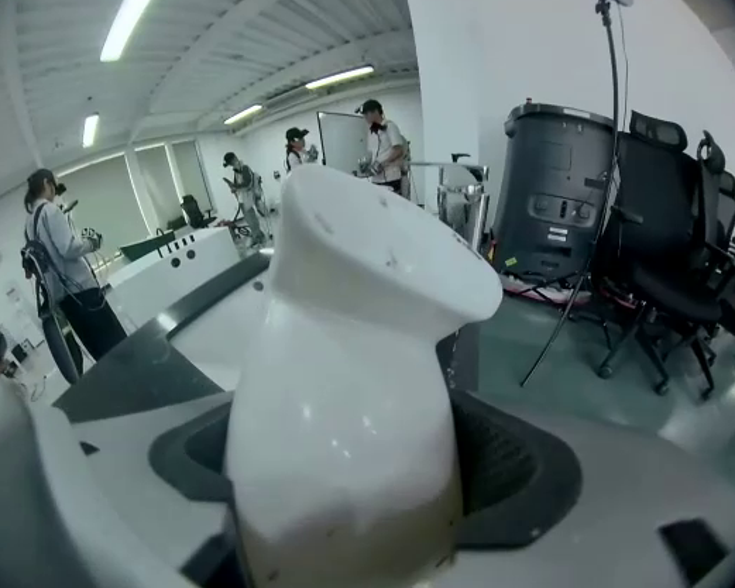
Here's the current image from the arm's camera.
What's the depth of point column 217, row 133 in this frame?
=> about 4.22 metres
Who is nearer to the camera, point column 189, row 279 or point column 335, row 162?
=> point column 189, row 279
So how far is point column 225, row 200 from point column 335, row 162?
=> about 4.64 metres
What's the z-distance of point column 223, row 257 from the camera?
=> about 2.39 metres
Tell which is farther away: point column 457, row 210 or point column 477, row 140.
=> point column 477, row 140
